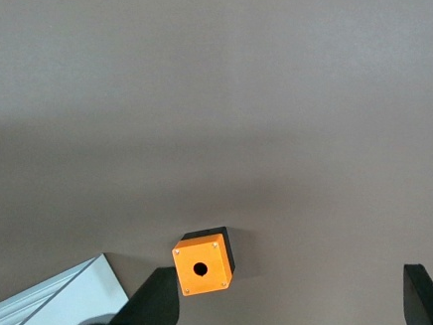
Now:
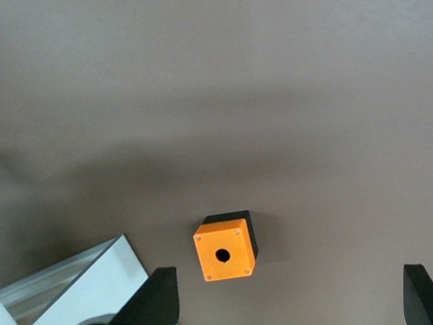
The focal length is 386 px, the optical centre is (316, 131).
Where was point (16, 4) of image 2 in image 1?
[6, 33]
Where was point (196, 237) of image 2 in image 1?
[174, 251]
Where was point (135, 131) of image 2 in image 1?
[117, 152]
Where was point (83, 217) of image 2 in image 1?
[62, 237]
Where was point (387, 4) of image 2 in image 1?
[350, 33]
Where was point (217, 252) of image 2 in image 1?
[195, 266]
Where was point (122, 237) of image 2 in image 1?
[102, 256]
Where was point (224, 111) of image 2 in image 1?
[203, 131]
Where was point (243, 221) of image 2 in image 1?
[220, 236]
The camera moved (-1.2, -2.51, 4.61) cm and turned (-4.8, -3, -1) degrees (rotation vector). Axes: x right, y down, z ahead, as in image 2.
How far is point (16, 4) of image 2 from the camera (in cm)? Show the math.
In image 1: (6, 33)
Lens distortion: too large to triangulate
Depth by eye ≈ 54.7 cm
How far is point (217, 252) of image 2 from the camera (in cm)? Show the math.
In image 1: (195, 266)
Lens distortion: small
Without the rotation = (195, 266) rotated by (4.8, 3, 1) degrees = (218, 227)
Parallax in y = 227 - 252 = -25 px
Pixels from centre = 227 - 131 = 96 px
Depth = (focal length × move down - pixels from centre × move ahead) / parallax = (386 × (-2.51) - 96 × 4.61) / (-25) = (-968.86 - 442.56) / (-25) = -1411.42 / (-25) = 56.5 cm
